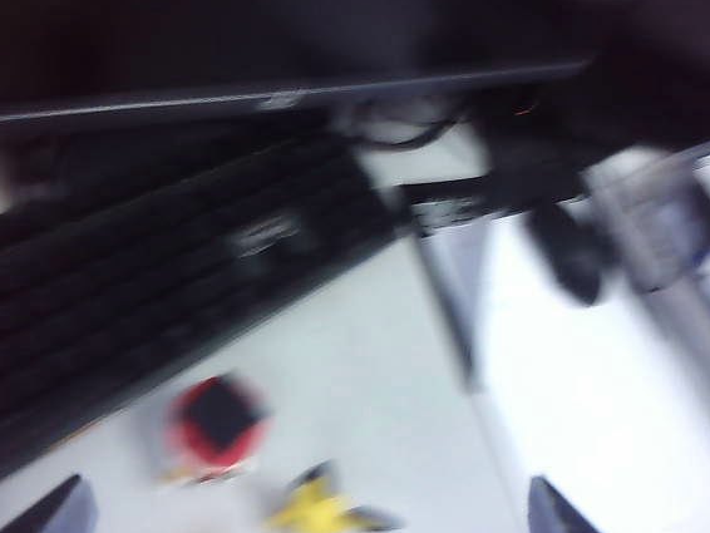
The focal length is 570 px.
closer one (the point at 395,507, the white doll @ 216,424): white doll @ 216,424
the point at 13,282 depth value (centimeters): 32
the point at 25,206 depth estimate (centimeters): 34
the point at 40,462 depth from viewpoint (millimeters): 321
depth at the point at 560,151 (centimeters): 61
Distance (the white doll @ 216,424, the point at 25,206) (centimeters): 17
